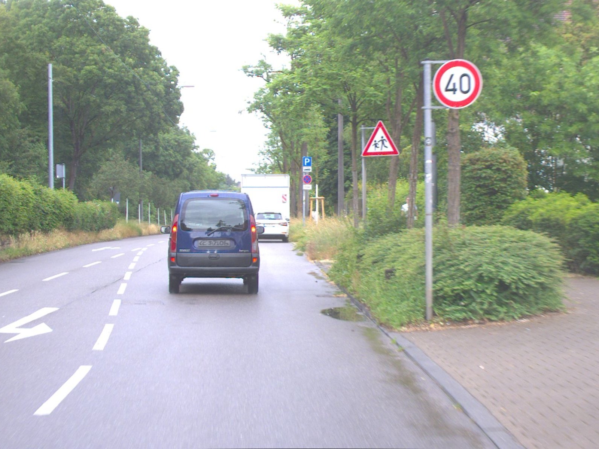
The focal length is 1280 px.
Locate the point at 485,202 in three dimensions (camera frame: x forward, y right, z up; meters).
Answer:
(34.18, 4.95, 0.59)

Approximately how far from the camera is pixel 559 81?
126 feet

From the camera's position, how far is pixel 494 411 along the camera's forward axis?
9343 mm

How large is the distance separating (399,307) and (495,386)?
6.02 metres

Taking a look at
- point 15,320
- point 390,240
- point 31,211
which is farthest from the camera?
point 31,211

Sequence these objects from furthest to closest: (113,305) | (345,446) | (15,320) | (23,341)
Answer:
(113,305) → (15,320) → (23,341) → (345,446)

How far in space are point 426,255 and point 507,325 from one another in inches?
112

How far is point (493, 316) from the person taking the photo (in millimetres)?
15499

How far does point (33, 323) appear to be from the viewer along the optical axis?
16667 mm

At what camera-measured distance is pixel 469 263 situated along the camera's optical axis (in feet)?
52.3

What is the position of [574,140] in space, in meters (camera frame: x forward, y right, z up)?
(38.08, 8.19, 2.49)

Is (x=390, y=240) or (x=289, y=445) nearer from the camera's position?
(x=289, y=445)

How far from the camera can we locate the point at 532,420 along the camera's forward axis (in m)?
8.82

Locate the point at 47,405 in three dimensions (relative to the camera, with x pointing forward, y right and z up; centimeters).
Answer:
(988, -193, -138)

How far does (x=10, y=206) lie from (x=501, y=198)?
14.7 metres

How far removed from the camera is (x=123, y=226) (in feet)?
232

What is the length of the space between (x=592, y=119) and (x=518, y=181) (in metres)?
6.02

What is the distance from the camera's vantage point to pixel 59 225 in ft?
164

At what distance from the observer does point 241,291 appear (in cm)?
2280

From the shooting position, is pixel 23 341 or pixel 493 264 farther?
pixel 493 264

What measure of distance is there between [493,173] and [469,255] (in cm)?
1834

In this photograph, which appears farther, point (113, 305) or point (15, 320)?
point (113, 305)

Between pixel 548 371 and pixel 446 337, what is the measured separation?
3408 millimetres
